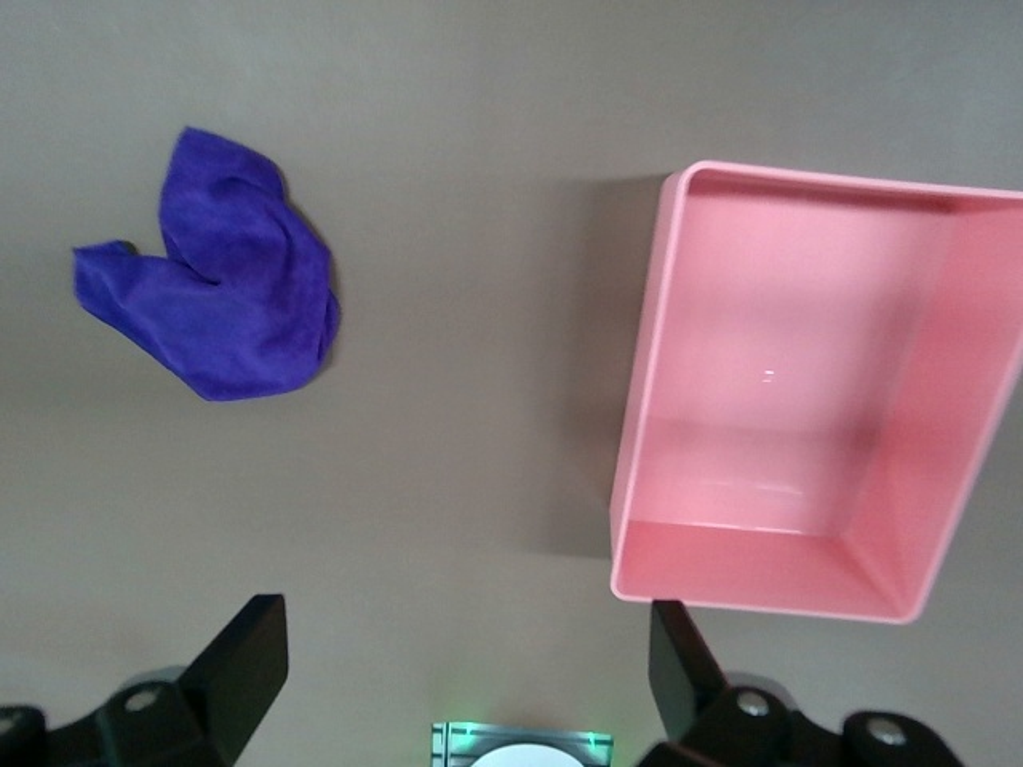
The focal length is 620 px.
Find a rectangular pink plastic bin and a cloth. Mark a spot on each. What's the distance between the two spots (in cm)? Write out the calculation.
Rectangular pink plastic bin: pixel (828, 347), depth ≈ 50.2 cm
Cloth: pixel (240, 312), depth ≈ 46.6 cm
Difference in the image plane ≈ 46.4 cm
Depth difference = 50.2 - 46.6 = 3.6 cm
Straight-line distance = √(difference in the image plane² + depth difference²) = √(46.4² + 3.6²) = 46.5 cm
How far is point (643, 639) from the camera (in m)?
0.618
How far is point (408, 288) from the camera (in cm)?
49.7
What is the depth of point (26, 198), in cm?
48.0
